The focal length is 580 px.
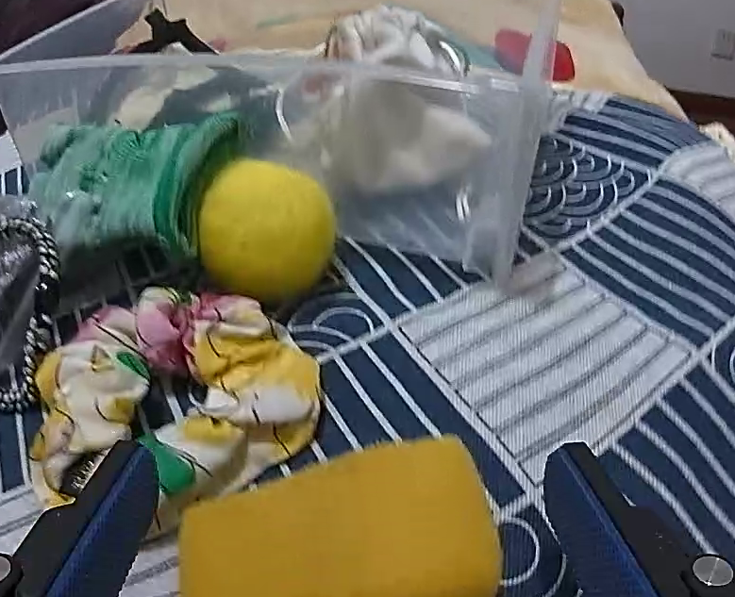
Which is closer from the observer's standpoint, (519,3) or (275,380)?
(275,380)

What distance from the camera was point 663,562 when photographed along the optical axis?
0.240 feet

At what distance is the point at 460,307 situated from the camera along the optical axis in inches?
7.65

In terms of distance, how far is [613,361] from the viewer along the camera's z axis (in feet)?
0.56

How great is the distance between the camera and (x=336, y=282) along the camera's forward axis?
0.21m

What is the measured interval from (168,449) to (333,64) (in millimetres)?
120

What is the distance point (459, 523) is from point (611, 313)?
0.11 m

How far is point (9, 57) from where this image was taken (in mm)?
234

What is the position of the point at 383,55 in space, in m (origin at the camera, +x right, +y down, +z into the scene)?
(0.006, -0.091, 0.205)

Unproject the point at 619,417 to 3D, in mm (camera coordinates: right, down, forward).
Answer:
(74, 34, 157)

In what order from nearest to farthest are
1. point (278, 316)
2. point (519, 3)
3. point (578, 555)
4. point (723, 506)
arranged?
point (578, 555) → point (723, 506) → point (278, 316) → point (519, 3)

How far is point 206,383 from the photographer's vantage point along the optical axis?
159 millimetres

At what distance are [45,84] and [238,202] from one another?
120mm

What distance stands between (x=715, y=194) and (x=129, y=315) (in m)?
0.23

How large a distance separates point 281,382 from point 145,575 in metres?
0.06

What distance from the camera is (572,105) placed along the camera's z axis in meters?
0.30

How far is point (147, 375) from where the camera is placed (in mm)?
161

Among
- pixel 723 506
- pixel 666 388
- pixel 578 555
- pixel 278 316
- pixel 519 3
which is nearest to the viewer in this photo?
pixel 578 555

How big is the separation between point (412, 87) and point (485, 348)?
0.272 ft

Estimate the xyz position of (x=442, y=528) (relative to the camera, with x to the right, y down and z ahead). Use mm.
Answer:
(14, 43, 104)

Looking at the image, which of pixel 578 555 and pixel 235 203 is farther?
pixel 235 203

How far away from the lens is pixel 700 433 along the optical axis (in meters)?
0.15

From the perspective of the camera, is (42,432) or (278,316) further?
(278,316)
